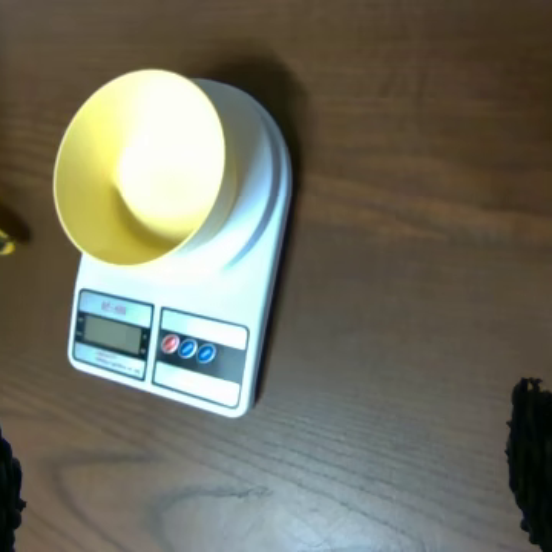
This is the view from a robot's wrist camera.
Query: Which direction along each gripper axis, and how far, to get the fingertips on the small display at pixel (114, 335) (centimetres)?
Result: 9.6 cm to the left; 12.0 cm down; 23.8 cm forward
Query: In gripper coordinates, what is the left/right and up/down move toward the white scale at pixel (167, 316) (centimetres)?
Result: 5.4 cm to the left; 9.9 cm down
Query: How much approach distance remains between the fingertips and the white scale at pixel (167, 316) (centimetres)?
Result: ~22.8 cm
